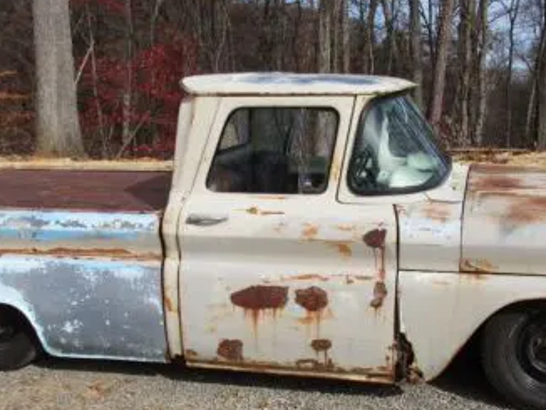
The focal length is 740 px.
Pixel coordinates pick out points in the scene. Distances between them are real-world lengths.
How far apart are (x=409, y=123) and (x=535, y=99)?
42.0m

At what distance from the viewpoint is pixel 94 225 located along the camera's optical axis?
13.1 ft

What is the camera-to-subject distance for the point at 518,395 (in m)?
3.72

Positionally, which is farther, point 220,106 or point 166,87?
point 166,87

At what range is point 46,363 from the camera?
15.0ft

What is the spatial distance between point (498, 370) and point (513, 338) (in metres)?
0.19

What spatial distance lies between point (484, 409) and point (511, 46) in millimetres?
49185

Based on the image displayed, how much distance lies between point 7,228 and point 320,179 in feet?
5.71

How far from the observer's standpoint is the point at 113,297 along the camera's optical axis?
3.98 m

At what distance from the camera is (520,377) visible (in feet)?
12.3

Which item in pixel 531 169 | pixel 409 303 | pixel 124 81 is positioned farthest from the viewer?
pixel 124 81

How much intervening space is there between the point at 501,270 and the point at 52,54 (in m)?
11.3

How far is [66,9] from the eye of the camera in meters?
13.5

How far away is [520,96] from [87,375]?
53160mm

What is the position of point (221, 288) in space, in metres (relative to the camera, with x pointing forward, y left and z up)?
(3.82, 0.26, -0.44)

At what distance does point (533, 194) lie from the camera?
12.3ft

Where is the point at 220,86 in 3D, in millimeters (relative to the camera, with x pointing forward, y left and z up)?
(3983, 277, 622)

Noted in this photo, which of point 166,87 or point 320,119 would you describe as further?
point 166,87

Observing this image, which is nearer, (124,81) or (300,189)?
(300,189)

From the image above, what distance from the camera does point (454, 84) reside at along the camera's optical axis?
36977mm

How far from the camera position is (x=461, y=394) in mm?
3989

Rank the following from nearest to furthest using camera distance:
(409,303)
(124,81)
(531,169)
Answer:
(409,303) < (531,169) < (124,81)

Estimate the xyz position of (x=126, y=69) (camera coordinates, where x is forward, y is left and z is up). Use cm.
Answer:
(2511, 485, 445)
